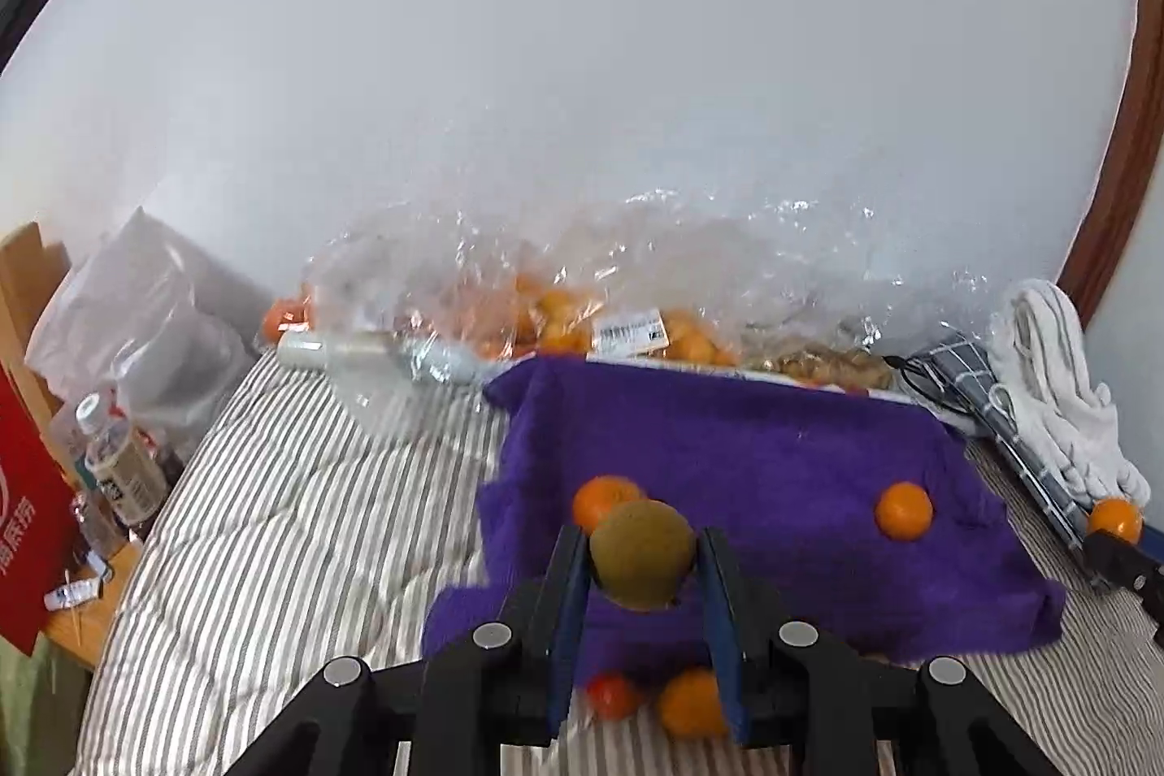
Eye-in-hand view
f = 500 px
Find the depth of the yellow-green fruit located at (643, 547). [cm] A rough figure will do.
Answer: 11
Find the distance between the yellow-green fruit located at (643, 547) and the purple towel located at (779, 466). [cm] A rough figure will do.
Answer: 25
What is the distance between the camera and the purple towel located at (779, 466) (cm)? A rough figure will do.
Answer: 34
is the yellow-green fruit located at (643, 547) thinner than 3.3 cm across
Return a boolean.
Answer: True
